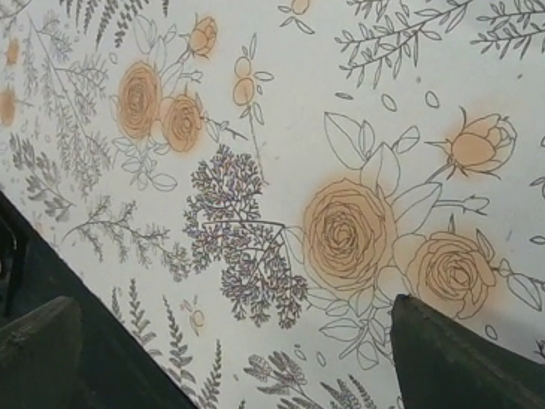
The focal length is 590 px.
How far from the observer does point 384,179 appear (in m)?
0.196

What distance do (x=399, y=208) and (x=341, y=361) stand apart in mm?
59

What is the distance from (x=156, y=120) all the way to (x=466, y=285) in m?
0.174

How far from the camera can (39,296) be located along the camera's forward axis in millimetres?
385

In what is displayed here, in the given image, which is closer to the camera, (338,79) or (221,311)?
(338,79)

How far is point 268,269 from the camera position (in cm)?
23.3

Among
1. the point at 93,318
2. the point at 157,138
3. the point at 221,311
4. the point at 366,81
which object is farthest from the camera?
the point at 93,318

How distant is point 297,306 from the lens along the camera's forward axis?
0.728 feet

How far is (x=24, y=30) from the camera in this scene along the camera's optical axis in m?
0.401

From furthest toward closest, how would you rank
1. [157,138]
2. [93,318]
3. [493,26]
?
[93,318] > [157,138] > [493,26]

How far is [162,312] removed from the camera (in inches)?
11.15

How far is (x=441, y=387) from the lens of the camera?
0.112 m

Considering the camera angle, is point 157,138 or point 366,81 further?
point 157,138

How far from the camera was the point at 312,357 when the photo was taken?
216mm

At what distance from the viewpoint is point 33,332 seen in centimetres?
11.2

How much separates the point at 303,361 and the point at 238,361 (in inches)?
1.47

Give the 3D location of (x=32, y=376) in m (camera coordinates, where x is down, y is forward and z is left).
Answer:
(0.033, 0.110, 0.047)

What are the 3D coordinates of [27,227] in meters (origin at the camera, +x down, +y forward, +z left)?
(0.016, 0.400, 0.171)

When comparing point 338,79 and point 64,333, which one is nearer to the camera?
point 64,333

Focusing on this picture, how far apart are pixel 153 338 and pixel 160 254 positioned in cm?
4.3

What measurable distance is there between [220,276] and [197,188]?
42mm

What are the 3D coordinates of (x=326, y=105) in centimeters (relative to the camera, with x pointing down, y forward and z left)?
(-3.5, 21.4, -1.9)
